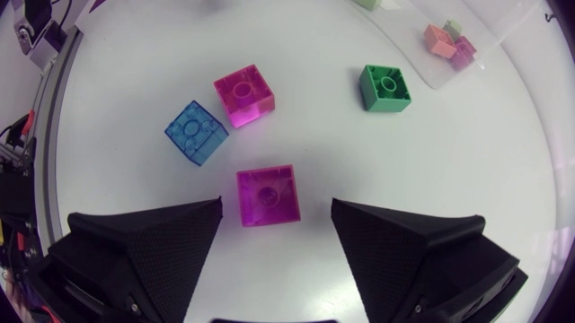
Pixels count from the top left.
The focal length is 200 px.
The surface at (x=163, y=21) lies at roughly 0.190 m from the camera.
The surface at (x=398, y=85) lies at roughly 0.134 m from the camera.
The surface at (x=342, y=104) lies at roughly 0.149 m from the camera.
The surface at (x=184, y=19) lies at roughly 0.187 m from the camera.
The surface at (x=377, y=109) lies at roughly 0.139 m from the camera.
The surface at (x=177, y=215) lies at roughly 0.060 m from the camera.
